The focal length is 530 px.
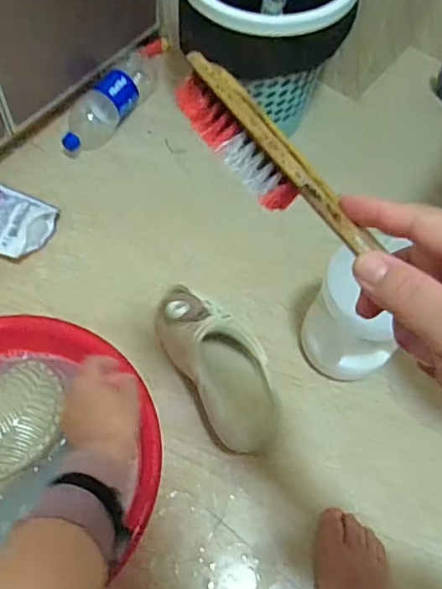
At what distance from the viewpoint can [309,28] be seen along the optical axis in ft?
2.621

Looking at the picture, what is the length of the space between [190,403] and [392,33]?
0.751 metres

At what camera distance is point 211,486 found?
71.6 centimetres

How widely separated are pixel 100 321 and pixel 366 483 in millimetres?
462

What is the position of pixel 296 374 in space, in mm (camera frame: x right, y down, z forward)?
(115, 126, 812)

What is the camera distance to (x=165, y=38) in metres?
1.057

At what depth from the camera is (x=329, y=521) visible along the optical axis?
67.9 centimetres

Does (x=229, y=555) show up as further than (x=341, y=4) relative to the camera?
No

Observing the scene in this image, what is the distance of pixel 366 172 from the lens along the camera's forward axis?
3.719ft

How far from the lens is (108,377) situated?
0.553 metres

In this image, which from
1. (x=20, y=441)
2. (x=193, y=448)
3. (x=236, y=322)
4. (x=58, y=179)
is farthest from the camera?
(x=58, y=179)

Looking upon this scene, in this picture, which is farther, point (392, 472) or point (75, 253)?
point (75, 253)

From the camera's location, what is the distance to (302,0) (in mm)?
944

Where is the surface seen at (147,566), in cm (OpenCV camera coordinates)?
(-9.6, 35.6, 66.1)

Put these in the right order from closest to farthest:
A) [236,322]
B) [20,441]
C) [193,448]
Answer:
[20,441], [193,448], [236,322]

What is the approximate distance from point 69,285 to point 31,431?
0.279 metres

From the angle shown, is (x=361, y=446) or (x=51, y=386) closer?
(x=51, y=386)

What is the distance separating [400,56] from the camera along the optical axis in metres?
1.053

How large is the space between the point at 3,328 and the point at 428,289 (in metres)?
0.560

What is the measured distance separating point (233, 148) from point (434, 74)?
3.064 feet

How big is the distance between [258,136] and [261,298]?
600mm

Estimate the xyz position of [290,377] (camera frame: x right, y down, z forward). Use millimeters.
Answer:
(106, 131, 810)

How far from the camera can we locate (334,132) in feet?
3.638
